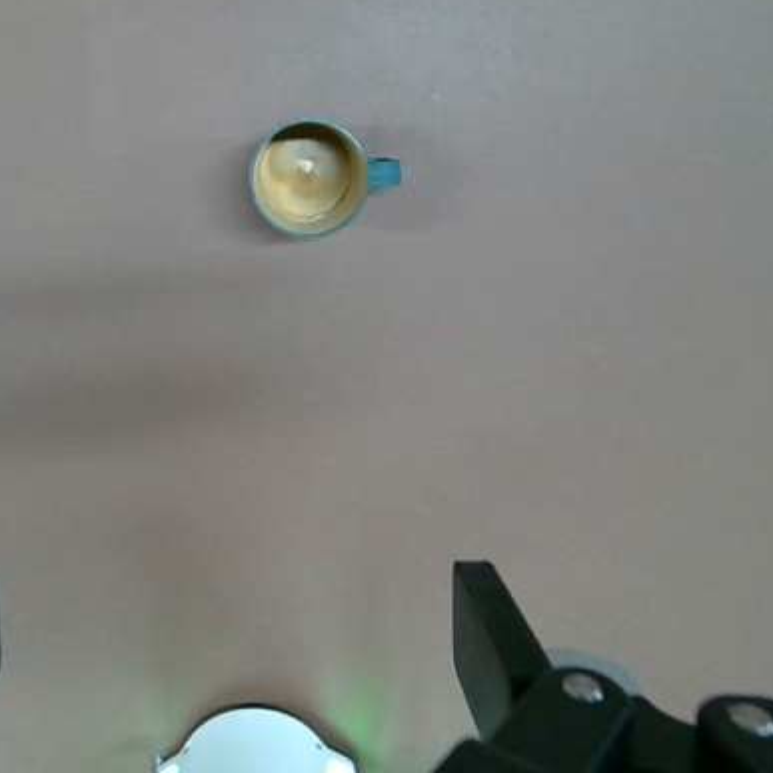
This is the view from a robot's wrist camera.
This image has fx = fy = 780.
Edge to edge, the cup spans 9.4 centimeters.
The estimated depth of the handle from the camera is 60.3 centimeters.
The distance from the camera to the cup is 62.2 centimeters.
